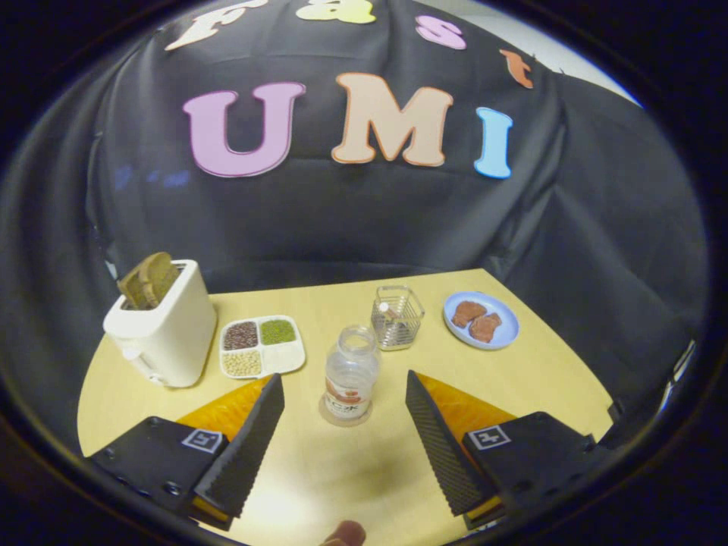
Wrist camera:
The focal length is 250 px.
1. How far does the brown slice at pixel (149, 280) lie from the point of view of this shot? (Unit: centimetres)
The z-distance from the camera to the brown slice at pixel (149, 280) is 26.5 centimetres.
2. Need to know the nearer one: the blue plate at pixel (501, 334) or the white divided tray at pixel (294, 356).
Between the blue plate at pixel (501, 334) and the white divided tray at pixel (294, 356), the one more in the foreground is the white divided tray.
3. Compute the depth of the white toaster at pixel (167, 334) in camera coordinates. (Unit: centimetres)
The white toaster at pixel (167, 334) appears at a camera distance of 24.3 centimetres.
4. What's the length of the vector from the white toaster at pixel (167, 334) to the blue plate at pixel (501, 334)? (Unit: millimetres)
The straight-line distance between the white toaster at pixel (167, 334) and the blue plate at pixel (501, 334) is 620 millimetres.
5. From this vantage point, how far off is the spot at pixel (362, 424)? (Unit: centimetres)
Looking through the camera, the spot at pixel (362, 424) is about 29.6 centimetres away.
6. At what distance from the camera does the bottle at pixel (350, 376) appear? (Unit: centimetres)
Measured from the camera, the bottle at pixel (350, 376) is 22.7 centimetres away.
